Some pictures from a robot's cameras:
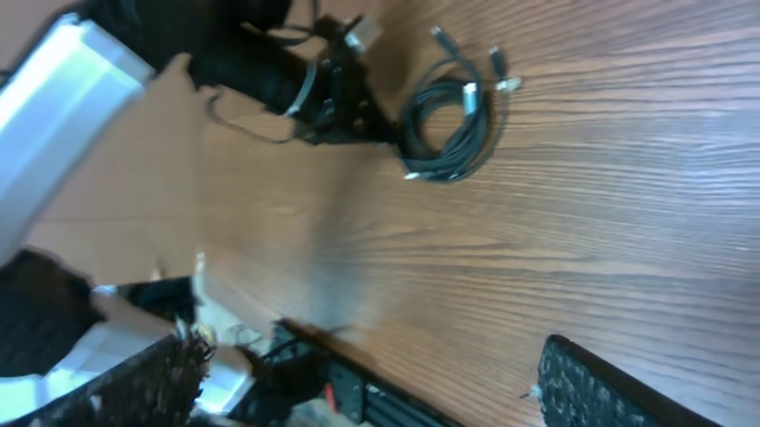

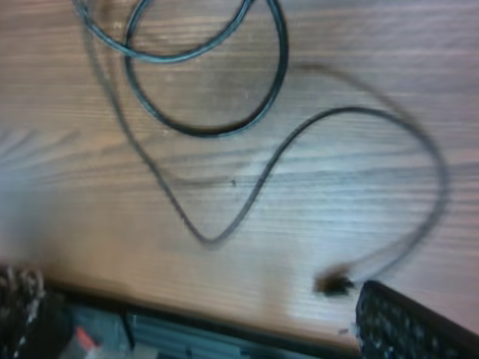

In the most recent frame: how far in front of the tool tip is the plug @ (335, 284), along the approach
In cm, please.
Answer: 14.1
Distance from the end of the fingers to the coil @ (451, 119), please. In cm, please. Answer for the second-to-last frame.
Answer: 34.9
